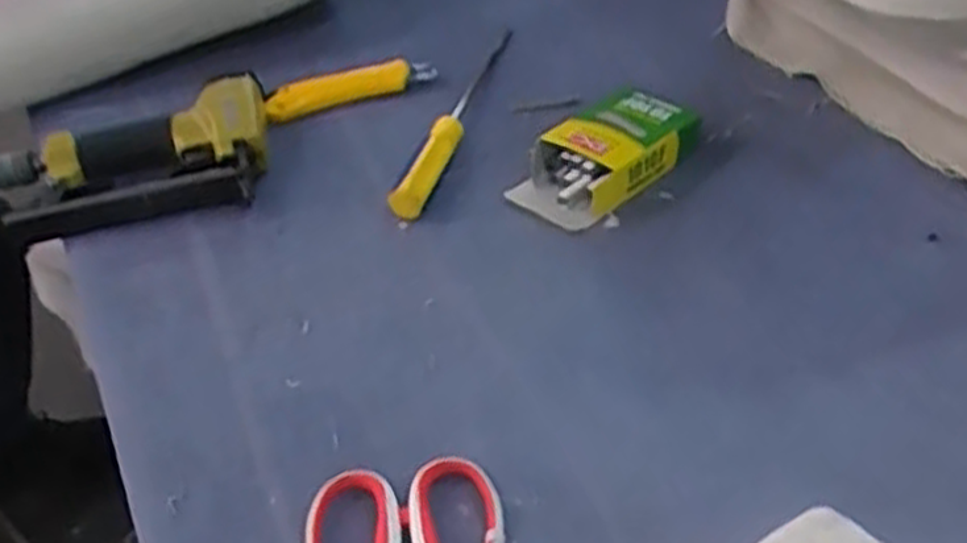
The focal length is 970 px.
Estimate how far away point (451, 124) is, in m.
0.79
